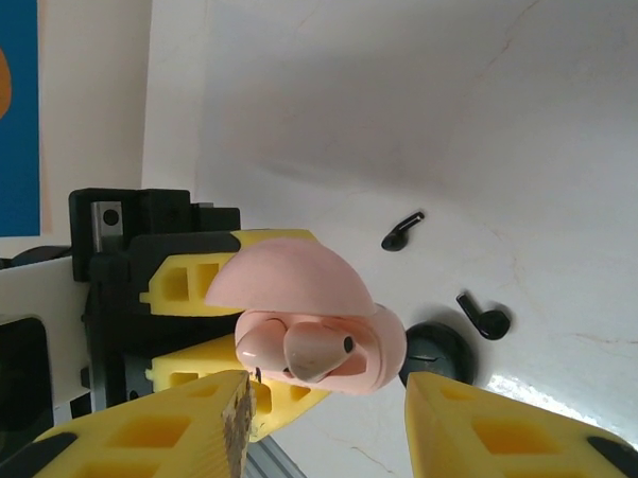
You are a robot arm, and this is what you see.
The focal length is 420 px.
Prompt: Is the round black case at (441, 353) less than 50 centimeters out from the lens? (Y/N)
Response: Y

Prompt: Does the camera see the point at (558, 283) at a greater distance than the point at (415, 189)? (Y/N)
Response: N

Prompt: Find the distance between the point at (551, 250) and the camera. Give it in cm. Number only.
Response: 20.2

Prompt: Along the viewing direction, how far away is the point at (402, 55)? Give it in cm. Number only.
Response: 26.4

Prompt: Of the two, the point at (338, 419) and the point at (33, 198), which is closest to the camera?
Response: point at (338, 419)

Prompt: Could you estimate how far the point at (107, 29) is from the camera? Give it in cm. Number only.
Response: 63.0

